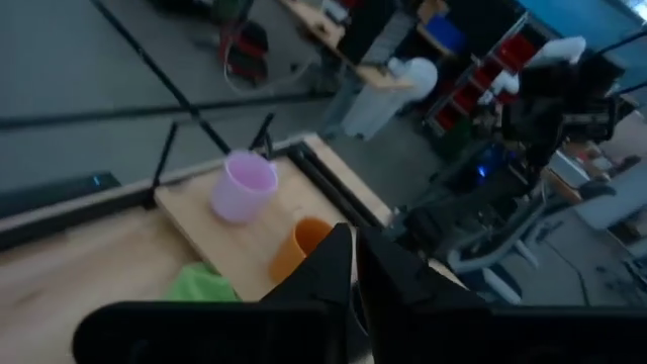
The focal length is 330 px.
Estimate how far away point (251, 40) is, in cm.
263.1
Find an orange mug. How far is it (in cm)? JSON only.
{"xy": [310, 229], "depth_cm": 51.4}
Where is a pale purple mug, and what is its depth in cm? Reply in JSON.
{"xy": [253, 177], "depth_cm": 54.9}
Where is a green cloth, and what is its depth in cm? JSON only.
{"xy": [200, 286], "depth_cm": 43.9}
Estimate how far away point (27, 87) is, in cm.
144.8
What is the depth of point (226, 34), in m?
2.58
